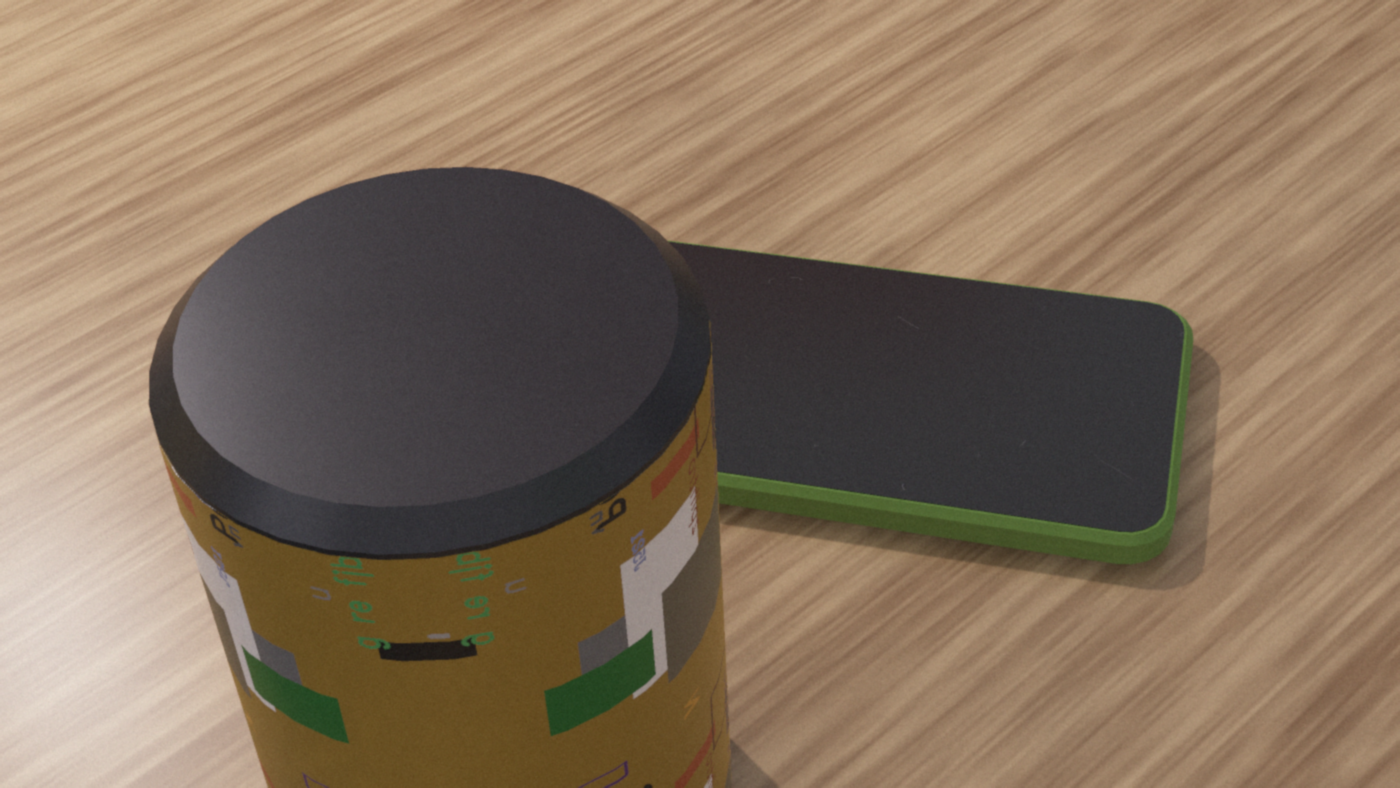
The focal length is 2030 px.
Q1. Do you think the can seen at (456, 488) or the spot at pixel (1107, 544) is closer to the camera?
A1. Pretty sure it's the can seen at (456, 488).

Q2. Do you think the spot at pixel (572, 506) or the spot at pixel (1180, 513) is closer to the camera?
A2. Pretty sure it's the spot at pixel (572, 506).

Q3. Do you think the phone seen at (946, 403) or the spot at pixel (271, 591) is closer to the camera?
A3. Pretty sure it's the spot at pixel (271, 591).

